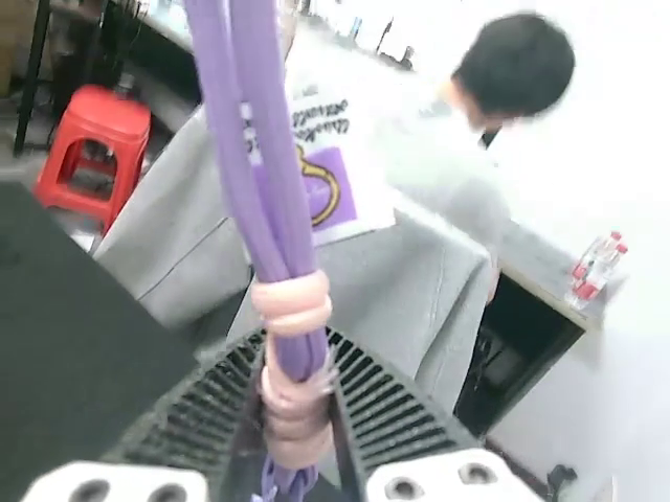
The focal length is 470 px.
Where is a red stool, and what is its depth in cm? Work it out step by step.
Pixel: (117, 122)
Endpoints: (73, 211), (122, 100)
Size in the image = √((122 − 73)² + (211 − 100)²) = 121 px
Actual size ≈ 46.6 cm
Depth = focal length × actual size ÷ size in the image = 470 × 46.6 ÷ 121 = 181.0 cm
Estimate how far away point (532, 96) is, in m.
0.806
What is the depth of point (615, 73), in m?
1.787
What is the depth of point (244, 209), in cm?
9.4
